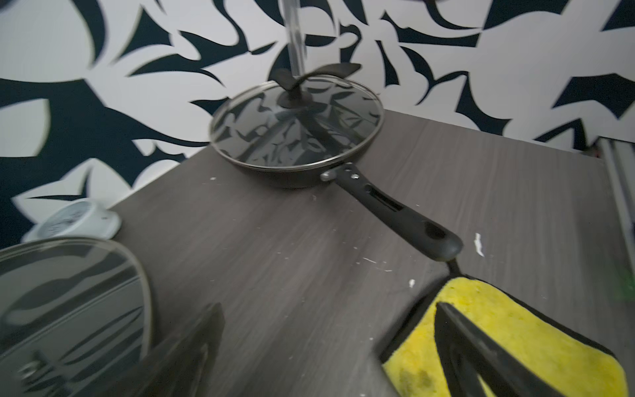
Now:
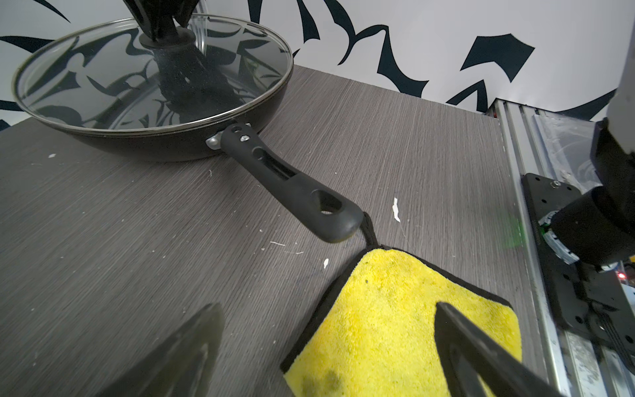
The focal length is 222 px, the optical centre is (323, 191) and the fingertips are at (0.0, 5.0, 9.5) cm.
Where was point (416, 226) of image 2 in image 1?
[501, 263]
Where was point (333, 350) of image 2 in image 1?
[425, 354]
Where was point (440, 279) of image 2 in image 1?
[529, 316]
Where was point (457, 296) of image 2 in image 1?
[548, 335]
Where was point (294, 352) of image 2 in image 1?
[391, 348]
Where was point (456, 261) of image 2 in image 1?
[548, 303]
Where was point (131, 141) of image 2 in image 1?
[273, 174]
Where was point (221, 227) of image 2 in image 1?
[325, 241]
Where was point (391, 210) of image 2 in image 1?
[474, 245]
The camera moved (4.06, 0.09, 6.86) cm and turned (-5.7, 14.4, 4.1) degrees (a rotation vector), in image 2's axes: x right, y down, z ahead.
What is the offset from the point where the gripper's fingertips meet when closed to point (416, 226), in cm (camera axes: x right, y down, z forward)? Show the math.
Same point in image 1: (501, 263)
Lens distortion: small
Without the rotation = (501, 263) rotated by (5.7, -14.4, -4.1) degrees = (424, 222)
Shift in x = 424 - 416 = 8 px, too small to triangulate
Depth by eye ~ 27.0 cm
Right of the camera ~ 11.3 cm
Down from the camera ~ 4.0 cm
From the fingertips = (right, down, depth) - fingertips = (11.3, 4.0, 27.0) - (0.0, 5.0, 9.5) = (11.3, -1.0, 17.5) cm
Would closing now pinch that exact spot? no
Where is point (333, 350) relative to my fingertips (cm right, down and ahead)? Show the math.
Same point in image 1: (425, 354)
Lens distortion: small
Without the rotation = (425, 354) rotated by (5.7, -14.4, -4.1) degrees = (368, 307)
Shift in y = 307 - 350 = -43 px
Pixels from centre = 307 - 191 = 116 px
Depth = (focal length * move down - pixels from centre * move ahead) / shift = (222 * 0.09 - 116 * 6.86) / (-43) = (19.98 - 795.76) / (-43) = -775.78 / (-43) = 18.0 cm
Right of the camera ~ 0.8 cm
Down from the camera ~ 12.1 cm
From the fingertips = (right, down, depth) - fingertips = (0.8, 12.1, 18.0) - (0.0, 5.0, 9.5) = (0.8, 7.1, 8.5) cm
Would closing now pinch that exact spot? no
